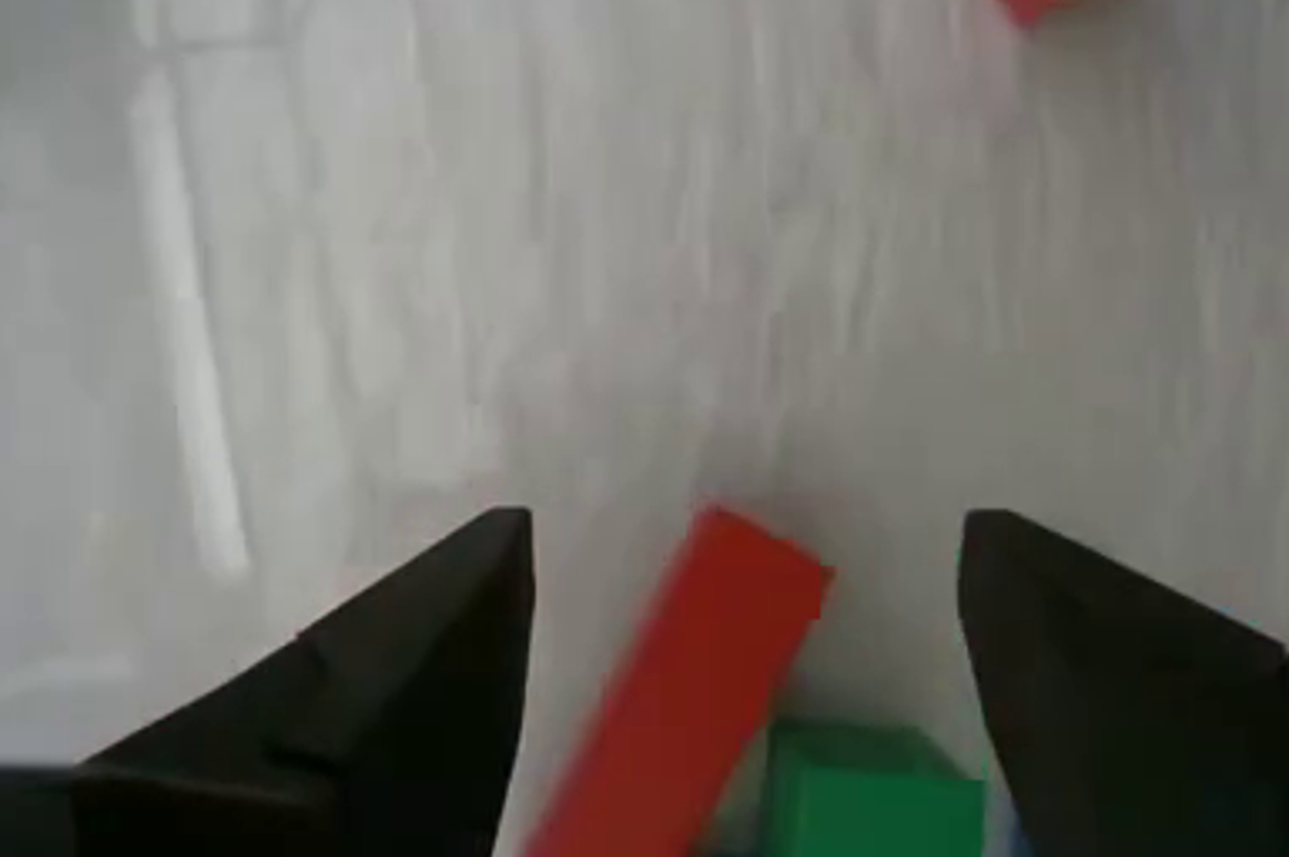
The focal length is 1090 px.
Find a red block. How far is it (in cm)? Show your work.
Pixel: (684, 714)
Opposite edges: (607, 699), (735, 764)
Apparent span = √((735 - 607)² + (764 - 699)²) = 144 px
Actual span ≈ 2.4 cm
Depth = focal length × actual span / apparent span = 1090 × 2.4 / 144 = 18.2 cm
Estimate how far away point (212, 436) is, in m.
0.200
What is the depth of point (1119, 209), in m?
0.206
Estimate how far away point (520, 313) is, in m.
0.203
